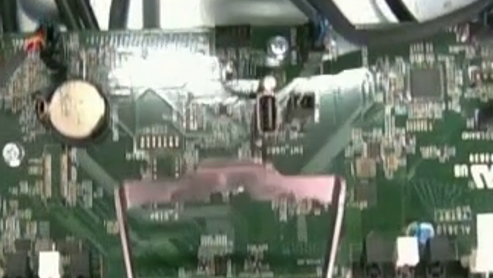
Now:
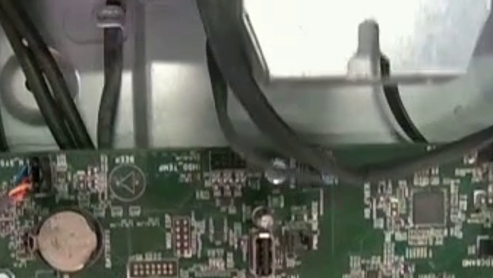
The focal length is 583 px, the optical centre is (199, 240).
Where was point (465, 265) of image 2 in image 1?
[465, 138]
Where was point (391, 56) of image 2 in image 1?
out of view
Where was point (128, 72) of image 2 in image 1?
out of view
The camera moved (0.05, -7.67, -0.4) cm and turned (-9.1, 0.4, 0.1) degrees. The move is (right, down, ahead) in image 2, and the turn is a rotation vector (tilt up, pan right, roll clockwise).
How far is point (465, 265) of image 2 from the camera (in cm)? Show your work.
Same point in image 1: (465, 138)
Lens distortion: small
Without the rotation = (465, 138) rotated by (9.1, -0.4, -0.1) degrees = (471, 39)
Parallax in y = 39 - 265 = -226 px
Pixels from centre = 39 - 240 = -201 px
Depth = (focal length * move down - pixels from centre * move ahead) / parallax = (583 * (-7.67) - (-201) * (-0.4)) / (-226) = (-4471.61 - 80.4) / (-226) = -4552.01 / (-226) = 20.1 cm
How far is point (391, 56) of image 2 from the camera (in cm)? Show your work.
Same point in image 1: out of view, so can't triangulate
Estimated depth ~ 11.3 cm
